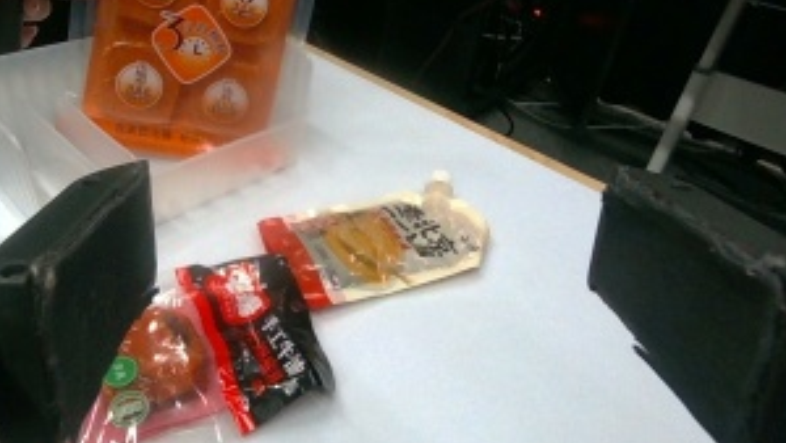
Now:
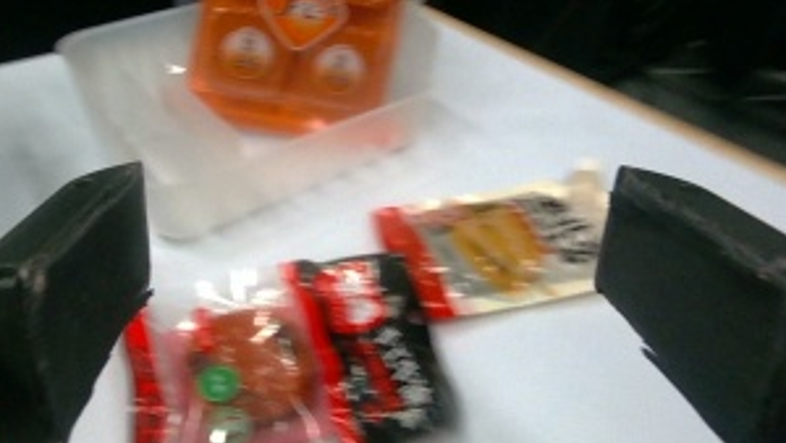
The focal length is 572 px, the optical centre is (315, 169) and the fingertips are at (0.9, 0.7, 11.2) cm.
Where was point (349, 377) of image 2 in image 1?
[240, 360]
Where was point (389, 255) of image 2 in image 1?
[273, 256]
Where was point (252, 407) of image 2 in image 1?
[151, 390]
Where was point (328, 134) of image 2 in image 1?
[216, 155]
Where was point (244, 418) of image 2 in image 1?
[144, 399]
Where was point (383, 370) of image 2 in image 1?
[269, 351]
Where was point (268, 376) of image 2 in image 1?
[165, 363]
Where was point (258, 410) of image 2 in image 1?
[157, 392]
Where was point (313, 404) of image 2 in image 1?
[207, 384]
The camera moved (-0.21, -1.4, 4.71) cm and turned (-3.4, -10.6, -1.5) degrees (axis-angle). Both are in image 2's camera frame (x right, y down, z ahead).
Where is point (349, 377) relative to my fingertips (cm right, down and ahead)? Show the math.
In image 1: (240, 360)
Lens distortion: small
With the camera's turn undone = (240, 360) rotated by (3.4, 10.6, 1.5) degrees = (342, 321)
Shift in y = 321 - 377 = -56 px
Pixels from centre = 321 - 169 = 152 px
Depth = (focal length * move down - pixels from centre * move ahead) / shift = (572 * (-1.4) - 152 * 4.71) / (-56) = (-800.8 - 715.92) / (-56) = -1516.72 / (-56) = 27.1 cm
Right of the camera = (x - centre x) * depth / focal length = (349 - 315) * 27.1 / 572 = 1.6 cm
Down from the camera = (y - centre y) * depth / focal length = (377 - 169) * 27.1 / 572 = 9.9 cm
From the fingertips = (right, down, depth) - fingertips = (1.6, 9.9, 27.1) - (0.9, 0.7, 11.2) = (0.7, 9.2, 15.9) cm
Between the fingers? no
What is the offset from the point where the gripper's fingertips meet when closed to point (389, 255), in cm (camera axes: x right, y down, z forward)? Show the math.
In image 1: (273, 256)
Lens distortion: small
With the camera's turn undone = (273, 256) rotated by (3.4, 10.6, 1.5) degrees = (377, 222)
Shift in y = 222 - 255 = -33 px
Pixels from centre = 222 - 169 = 53 px
Depth = (focal length * move down - pixels from centre * move ahead) / shift = (572 * (-1.4) - 53 * 4.71) / (-33) = (-800.8 - 249.63) / (-33) = -1050.43 / (-33) = 31.8 cm
Right of the camera = (x - centre x) * depth / focal length = (389 - 315) * 31.8 / 572 = 4.1 cm
Down from the camera = (y - centre y) * depth / focal length = (255 - 169) * 31.8 / 572 = 4.8 cm
From the fingertips = (right, down, depth) - fingertips = (4.1, 4.8, 31.8) - (0.9, 0.7, 11.2) = (3.2, 4.1, 20.6) cm
Between the fingers? no
